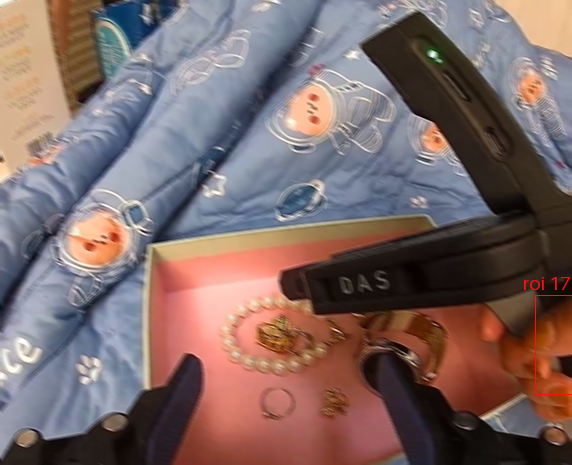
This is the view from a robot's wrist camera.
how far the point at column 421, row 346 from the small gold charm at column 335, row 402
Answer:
about 2.9 inches
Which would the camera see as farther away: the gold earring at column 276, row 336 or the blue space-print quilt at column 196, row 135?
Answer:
the blue space-print quilt
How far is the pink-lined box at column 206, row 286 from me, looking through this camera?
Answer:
about 9.0 inches
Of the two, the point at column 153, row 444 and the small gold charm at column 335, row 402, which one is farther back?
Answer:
the small gold charm at column 335, row 402
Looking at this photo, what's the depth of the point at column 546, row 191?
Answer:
about 2.8 inches
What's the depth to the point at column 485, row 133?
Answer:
about 3.3 inches
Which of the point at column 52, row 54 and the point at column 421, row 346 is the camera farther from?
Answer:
the point at column 52, row 54
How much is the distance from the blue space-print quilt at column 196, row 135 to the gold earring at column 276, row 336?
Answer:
about 6.2 inches
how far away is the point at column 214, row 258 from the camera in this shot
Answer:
about 8.4 inches
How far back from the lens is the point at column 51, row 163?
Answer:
about 7.9 inches
